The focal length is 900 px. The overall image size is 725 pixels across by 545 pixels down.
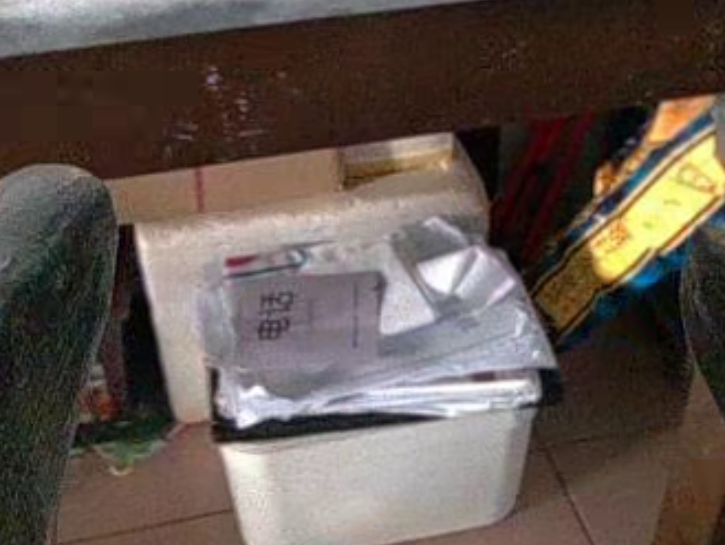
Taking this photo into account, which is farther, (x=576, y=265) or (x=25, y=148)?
(x=576, y=265)

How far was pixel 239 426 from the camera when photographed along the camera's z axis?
2.600ft

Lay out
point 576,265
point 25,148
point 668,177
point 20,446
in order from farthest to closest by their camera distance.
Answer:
point 576,265 → point 668,177 → point 25,148 → point 20,446

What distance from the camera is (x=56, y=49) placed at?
32.7cm

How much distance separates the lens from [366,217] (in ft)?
3.110

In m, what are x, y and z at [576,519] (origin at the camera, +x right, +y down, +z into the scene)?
(0.227, 0.260, 0.987)

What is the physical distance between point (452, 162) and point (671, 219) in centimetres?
27.1

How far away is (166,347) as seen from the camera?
3.306ft

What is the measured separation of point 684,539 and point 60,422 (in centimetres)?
73.2

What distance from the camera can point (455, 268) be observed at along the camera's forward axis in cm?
87.9

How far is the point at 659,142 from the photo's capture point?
820 mm

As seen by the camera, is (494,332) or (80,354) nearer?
(80,354)

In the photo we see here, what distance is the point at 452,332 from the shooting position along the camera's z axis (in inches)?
33.18

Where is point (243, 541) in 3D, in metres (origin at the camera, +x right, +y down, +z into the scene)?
(-0.127, 0.282, 0.978)

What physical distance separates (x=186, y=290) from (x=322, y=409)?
243 mm

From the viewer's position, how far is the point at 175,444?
1085 mm

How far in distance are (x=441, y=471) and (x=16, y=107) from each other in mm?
624

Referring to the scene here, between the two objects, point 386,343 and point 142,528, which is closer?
point 386,343

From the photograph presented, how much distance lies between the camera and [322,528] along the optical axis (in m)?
0.923

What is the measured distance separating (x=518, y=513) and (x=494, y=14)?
0.716m

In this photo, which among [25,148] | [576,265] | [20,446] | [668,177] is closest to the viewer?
[20,446]

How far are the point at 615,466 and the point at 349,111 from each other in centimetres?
75.0

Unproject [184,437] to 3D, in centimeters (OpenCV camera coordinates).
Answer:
(-21.5, 19.5, 109.4)
